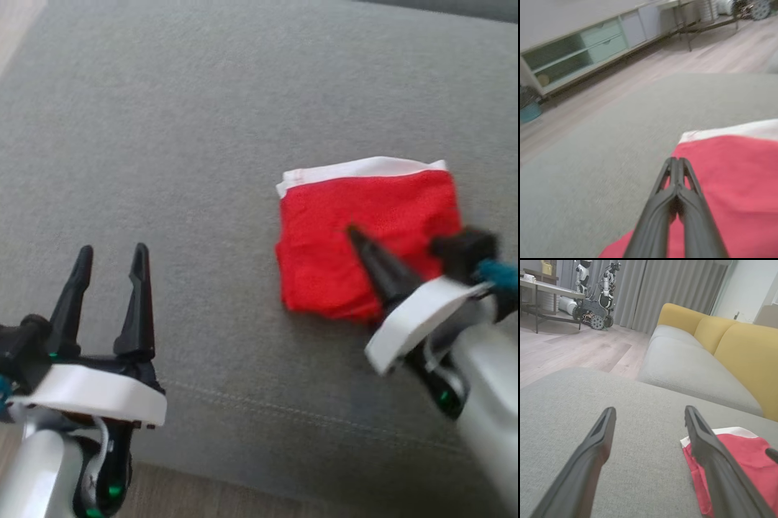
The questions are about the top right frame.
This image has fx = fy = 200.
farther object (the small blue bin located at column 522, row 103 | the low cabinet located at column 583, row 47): the low cabinet
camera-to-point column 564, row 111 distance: 71.1 inches
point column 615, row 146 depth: 13.3 inches
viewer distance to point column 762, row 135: 6.1 inches
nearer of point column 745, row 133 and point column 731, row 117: point column 745, row 133
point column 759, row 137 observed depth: 6.0 inches
